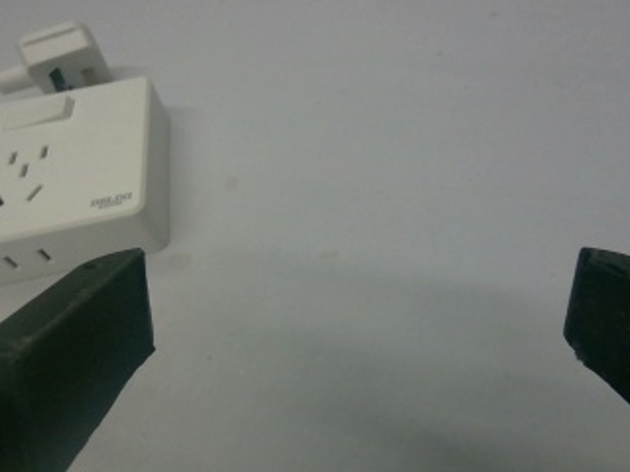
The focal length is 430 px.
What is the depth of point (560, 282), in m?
0.15
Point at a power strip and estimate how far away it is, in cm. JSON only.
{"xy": [34, 176], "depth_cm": 16.8}
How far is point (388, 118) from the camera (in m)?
0.21
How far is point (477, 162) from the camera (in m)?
0.19
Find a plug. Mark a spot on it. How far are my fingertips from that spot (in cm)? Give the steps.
Where the fingertips would meet: at (350, 260), depth ≈ 11.2 cm
Plug: at (63, 59), depth ≈ 21.3 cm
Forward = object depth − fingertip depth = 21.3 − 11.2 = 10.1 cm
Right of the fingertips ≈ -13.5 cm
Down from the fingertips ≈ -9.5 cm
Straight-line distance = √(forward² + right² + down²) = √(10.1² + (-13.5)² + (-9.5)²) = 19.4 cm
